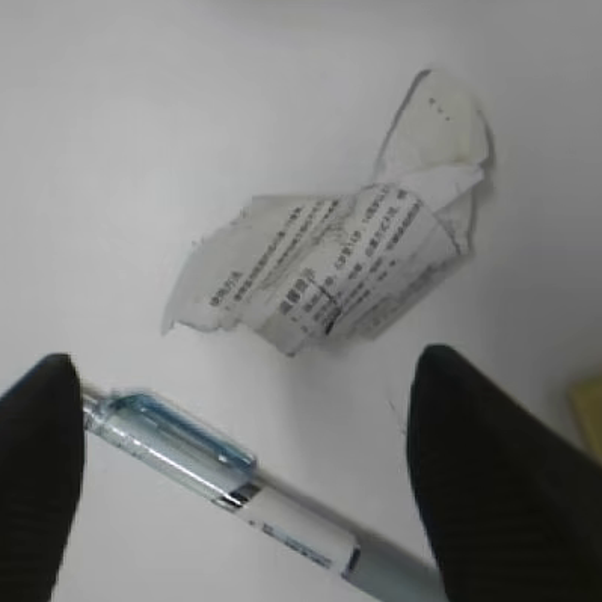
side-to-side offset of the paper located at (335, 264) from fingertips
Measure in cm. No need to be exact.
2 cm to the right
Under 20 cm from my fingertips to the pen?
Yes
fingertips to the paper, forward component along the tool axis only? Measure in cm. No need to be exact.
5 cm
